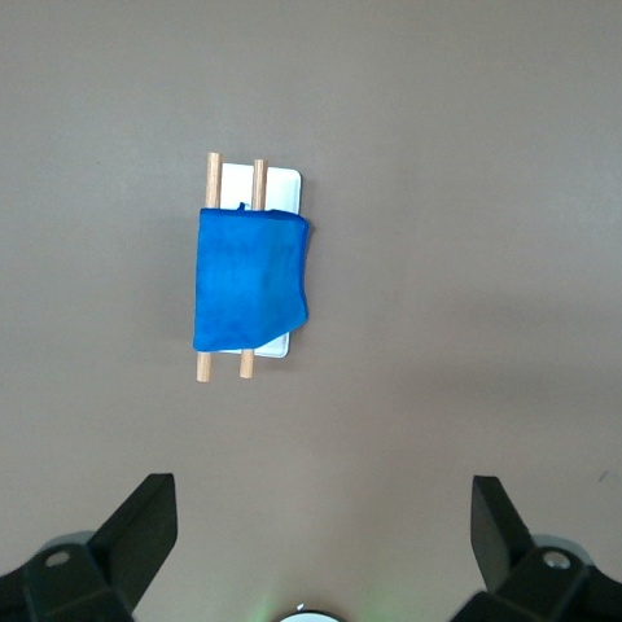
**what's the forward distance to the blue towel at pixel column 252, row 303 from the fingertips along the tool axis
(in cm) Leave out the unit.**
39.0

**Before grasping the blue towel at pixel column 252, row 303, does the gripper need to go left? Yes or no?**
Yes.

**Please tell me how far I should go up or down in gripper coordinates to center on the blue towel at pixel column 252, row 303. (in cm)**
up: 4.2

